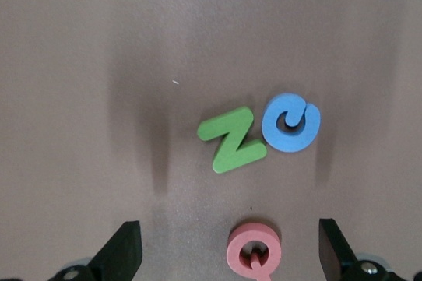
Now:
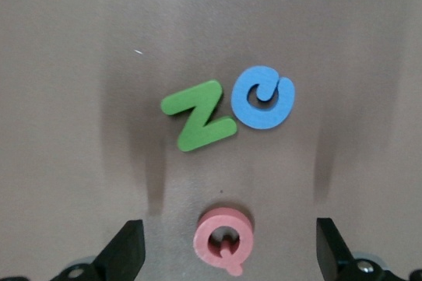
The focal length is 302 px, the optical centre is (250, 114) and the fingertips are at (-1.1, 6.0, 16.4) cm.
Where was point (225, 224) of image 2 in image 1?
[255, 239]
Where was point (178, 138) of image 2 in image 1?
[213, 161]
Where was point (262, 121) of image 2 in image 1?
[290, 145]
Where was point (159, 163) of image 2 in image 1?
[194, 183]
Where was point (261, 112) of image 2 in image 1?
[289, 137]
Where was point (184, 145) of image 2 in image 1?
[218, 168]
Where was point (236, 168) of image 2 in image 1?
[265, 187]
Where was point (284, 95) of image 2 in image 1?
[310, 121]
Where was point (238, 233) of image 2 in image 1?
[267, 246]
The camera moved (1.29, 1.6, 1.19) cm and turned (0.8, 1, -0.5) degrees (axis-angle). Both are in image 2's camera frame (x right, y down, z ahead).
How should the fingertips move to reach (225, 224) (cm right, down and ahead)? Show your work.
Match in image 1: (255, 239)
Lens distortion: small
With the camera's turn undone = (255, 239) rotated by (-0.8, -1, 0.5) degrees = (249, 244)
Shift in x = 249 - 225 = 24 px
Pixels from centre = 249 - 250 = -1 px
Depth = (focal length * move right - pixels from centre * move ahead) / shift = (302 * 1.29 - (-1) * 1.19) / 24 = (389.58 - (-1.19)) / 24 = 390.77 / 24 = 16.3 cm
Right of the camera = (x - centre x) * depth / focal length = (225 - 250) * 16.3 / 302 = -1.3 cm
Down from the camera = (y - centre y) * depth / focal length = (224 - 114) * 16.3 / 302 = 5.9 cm
Offset = (right, down, depth) - fingertips = (-1.3, 5.9, 16.3) - (-1.1, 6.0, 16.4) = (-0.2, -0.1, -0.1) cm
Would the fingertips close on that exact spot? yes
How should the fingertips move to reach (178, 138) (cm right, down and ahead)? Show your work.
Match in image 1: (213, 161)
Lens distortion: small
With the camera's turn undone = (213, 161) rotated by (-0.8, -1, 0.5) degrees = (207, 165)
Shift in x = 207 - 178 = 29 px
Pixels from centre = 207 - 250 = -43 px
Depth = (focal length * move right - pixels from centre * move ahead) / shift = (302 * 1.29 - (-43) * 1.19) / 29 = (389.58 - (-51.17)) / 29 = 440.75 / 29 = 15.2 cm
Right of the camera = (x - centre x) * depth / focal length = (178 - 250) * 15.2 / 302 = -3.6 cm
Down from the camera = (y - centre y) * depth / focal length = (138 - 114) * 15.2 / 302 = 1.2 cm
Offset = (right, down, depth) - fingertips = (-3.6, 1.2, 15.2) - (-1.1, 6.0, 16.4) = (-2.5, -4.8, -1.2) cm
Would the fingertips close on that exact spot? no
